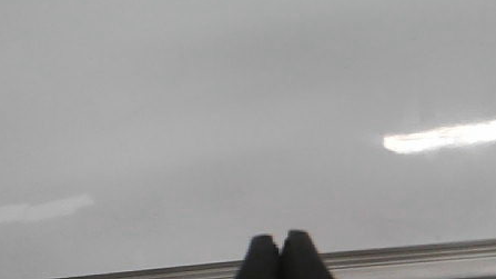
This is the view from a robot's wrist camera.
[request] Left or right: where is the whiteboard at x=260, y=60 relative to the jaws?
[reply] left
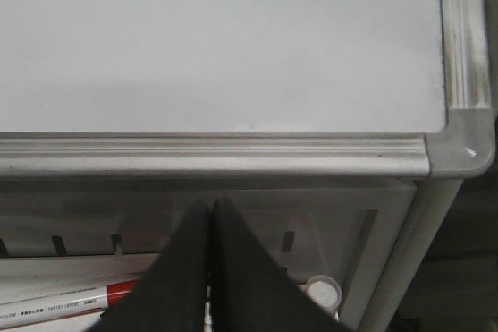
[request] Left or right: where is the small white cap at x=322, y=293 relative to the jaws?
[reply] right
